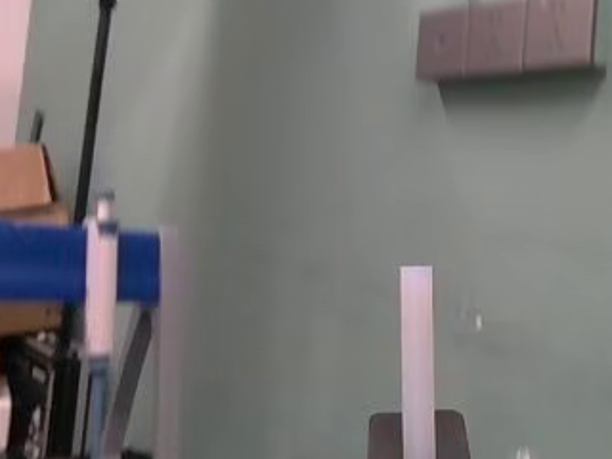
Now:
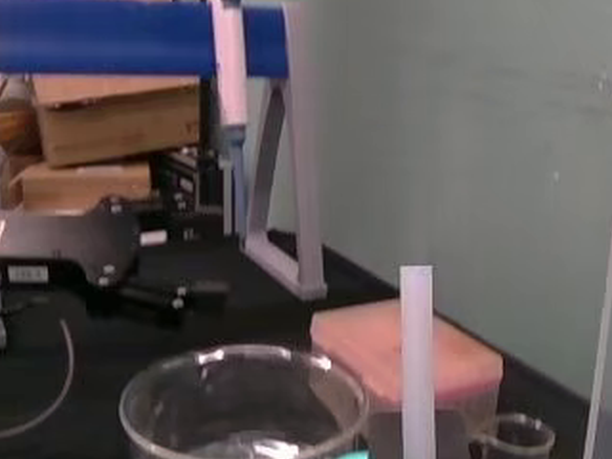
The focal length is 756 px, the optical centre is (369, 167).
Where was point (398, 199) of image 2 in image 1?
[263, 409]
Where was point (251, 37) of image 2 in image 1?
[124, 263]
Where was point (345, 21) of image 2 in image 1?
[222, 222]
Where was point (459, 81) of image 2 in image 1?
[331, 295]
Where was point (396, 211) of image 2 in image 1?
[261, 421]
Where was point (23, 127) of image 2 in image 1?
out of view
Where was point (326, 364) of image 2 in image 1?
out of view
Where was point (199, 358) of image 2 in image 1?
out of view
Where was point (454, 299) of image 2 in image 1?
out of view
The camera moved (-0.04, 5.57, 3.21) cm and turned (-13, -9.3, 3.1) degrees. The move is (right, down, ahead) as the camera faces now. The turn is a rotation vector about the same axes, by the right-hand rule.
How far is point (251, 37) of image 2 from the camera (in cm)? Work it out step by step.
Match in image 1: (124, 263)
Lens distortion: small
Corrected for the turn = (124, 263) rotated by (13, 9.3, -3.1) degrees = (256, 99)
Parallax in y = 99 - 37 = 62 px
Pixels from centre = 99 - 167 = -68 px
Depth = (focal length * move down - pixels from centre * move ahead) / parallax = (756 * 5.57 - (-68) * 3.21) / 62 = (4210.92 - (-218.28)) / 62 = 4429.2 / 62 = 71.4 cm
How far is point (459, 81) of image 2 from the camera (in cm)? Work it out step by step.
Match in image 1: (331, 295)
Lens distortion: small
Corrected for the turn = (331, 295) rotated by (13, 9.3, -3.1) degrees = (457, 121)
Parallax in y = 121 - 81 = 40 px
Pixels from centre = 121 - 167 = -46 px
Depth = (focal length * move down - pixels from centre * move ahead) / parallax = (756 * 5.57 - (-46) * 3.21) / 40 = (4210.92 - (-147.66)) / 40 = 4358.58 / 40 = 109.0 cm
